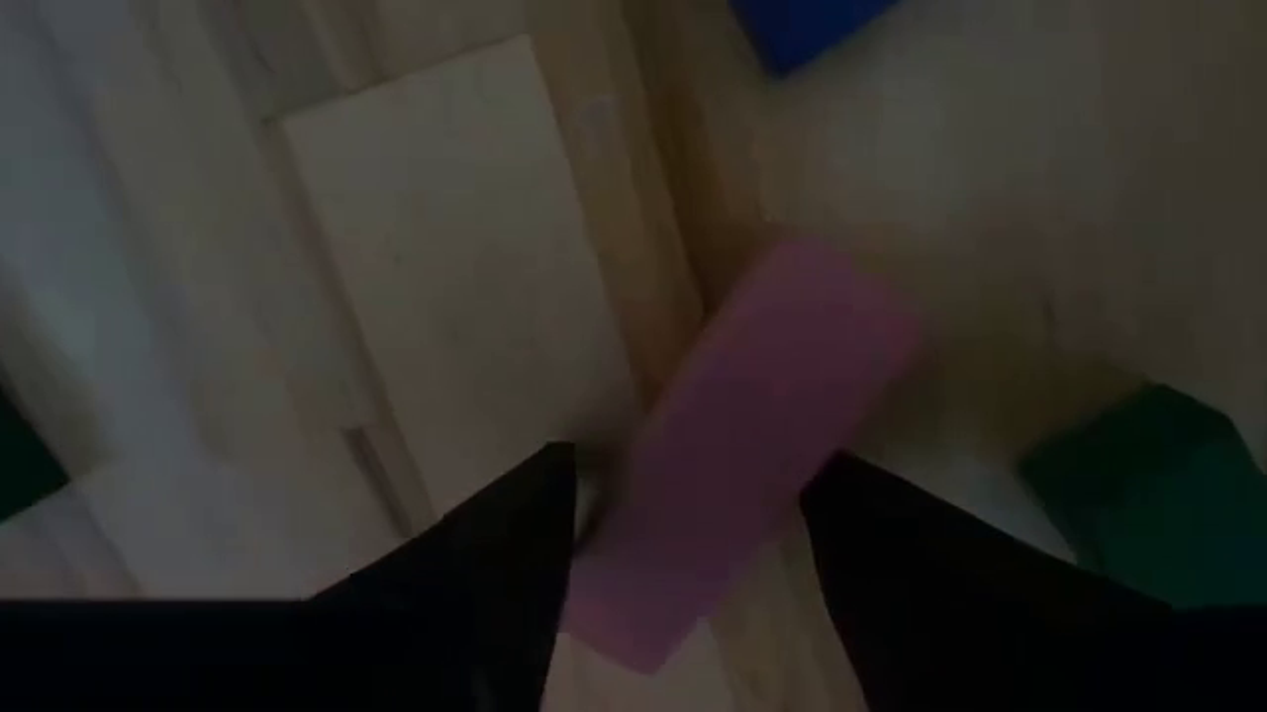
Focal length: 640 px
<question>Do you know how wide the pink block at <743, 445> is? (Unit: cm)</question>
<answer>2.5 centimeters</answer>
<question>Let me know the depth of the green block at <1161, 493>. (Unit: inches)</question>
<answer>3.2 inches</answer>
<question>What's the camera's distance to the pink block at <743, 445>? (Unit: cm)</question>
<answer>8.9 centimeters</answer>
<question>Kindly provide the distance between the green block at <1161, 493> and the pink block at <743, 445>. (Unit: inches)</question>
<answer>2.1 inches</answer>
